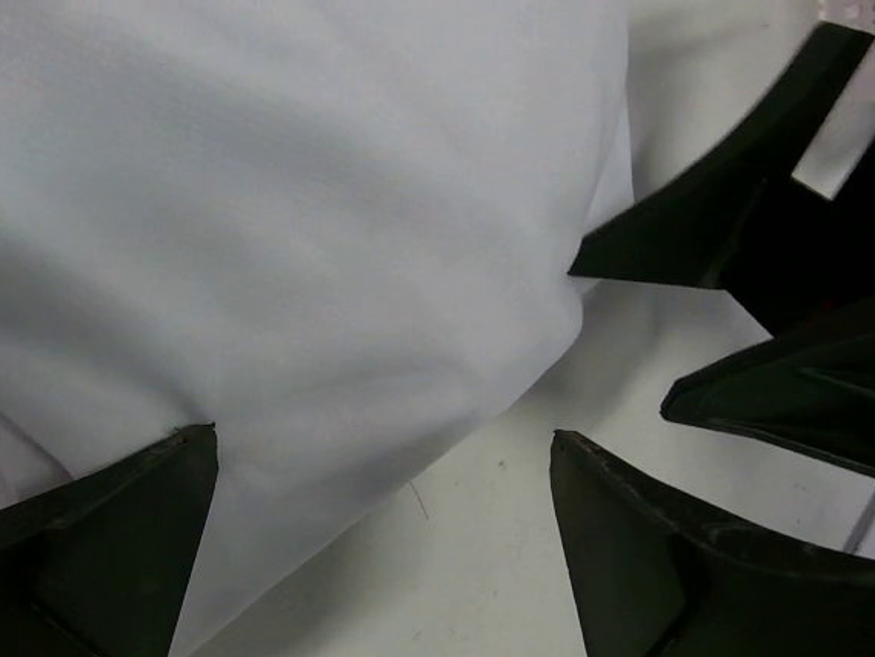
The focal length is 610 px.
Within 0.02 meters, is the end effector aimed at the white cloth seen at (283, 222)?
No
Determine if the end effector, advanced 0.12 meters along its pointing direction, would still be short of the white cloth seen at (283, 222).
No
